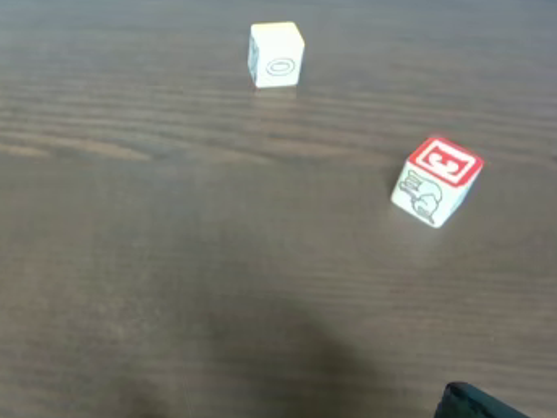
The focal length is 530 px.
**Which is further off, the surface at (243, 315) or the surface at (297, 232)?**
the surface at (297, 232)

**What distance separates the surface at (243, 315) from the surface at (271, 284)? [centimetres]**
2.3 centimetres

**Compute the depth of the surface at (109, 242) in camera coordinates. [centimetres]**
26.2 centimetres

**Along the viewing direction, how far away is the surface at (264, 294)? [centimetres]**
25.5 centimetres

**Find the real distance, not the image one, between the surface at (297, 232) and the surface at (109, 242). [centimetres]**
9.8 centimetres

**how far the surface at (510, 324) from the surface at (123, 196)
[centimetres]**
20.2 centimetres

